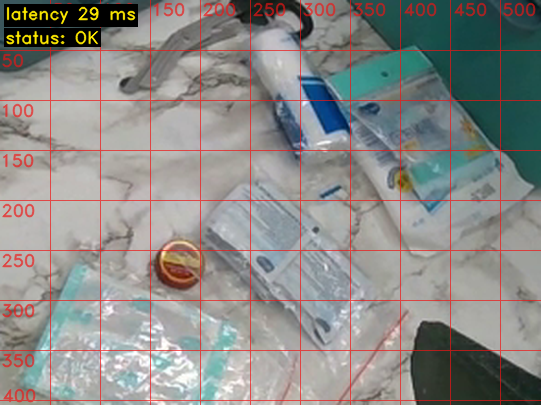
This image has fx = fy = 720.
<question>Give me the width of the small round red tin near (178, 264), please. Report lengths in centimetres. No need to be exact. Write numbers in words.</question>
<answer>Three centimetres</answer>
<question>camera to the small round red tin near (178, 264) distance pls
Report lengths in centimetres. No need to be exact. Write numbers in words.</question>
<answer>Thirty-seven centimetres</answer>
